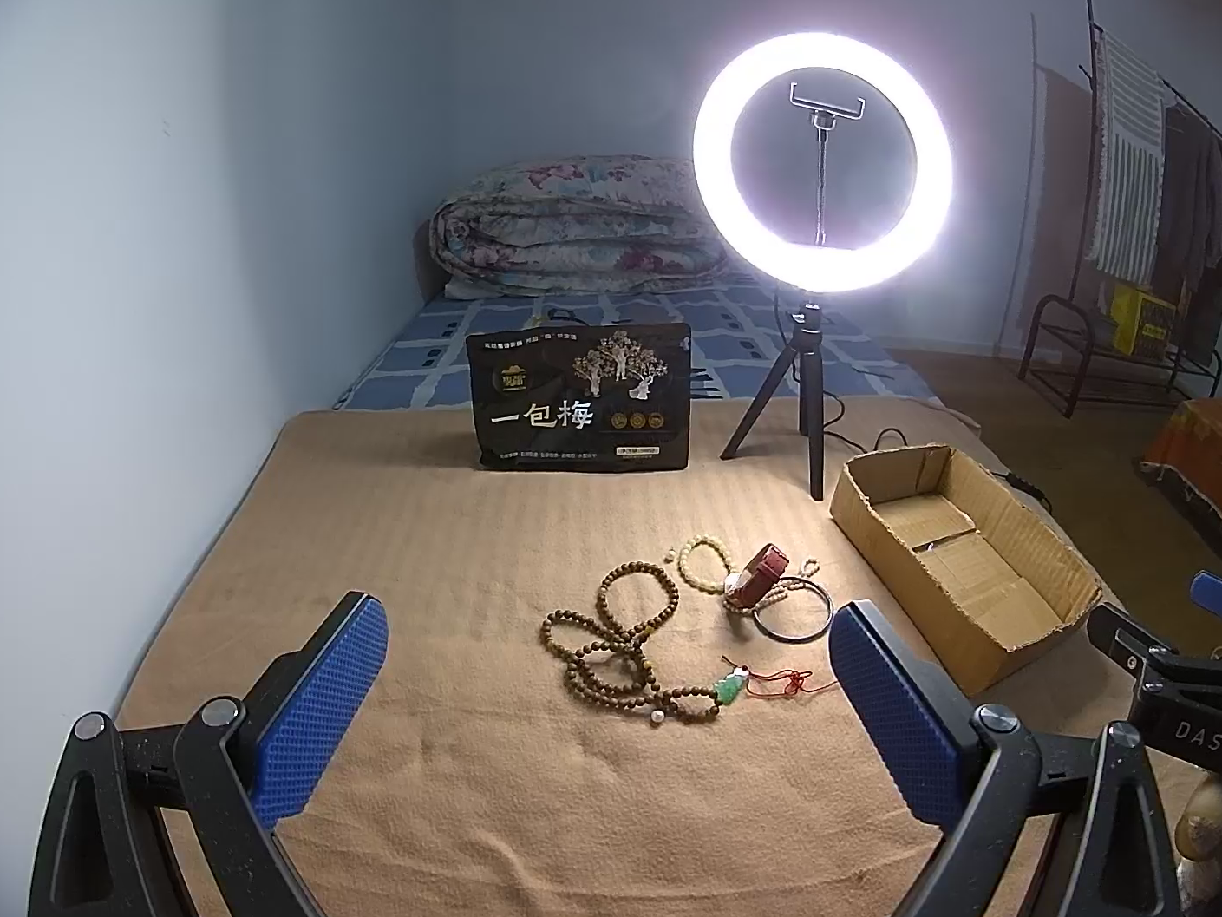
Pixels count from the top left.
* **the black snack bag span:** 23.5 cm
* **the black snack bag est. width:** 16.0 cm
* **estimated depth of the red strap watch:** 38.3 cm
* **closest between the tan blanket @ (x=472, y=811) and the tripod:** the tan blanket
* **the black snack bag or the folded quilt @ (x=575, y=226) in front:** the black snack bag
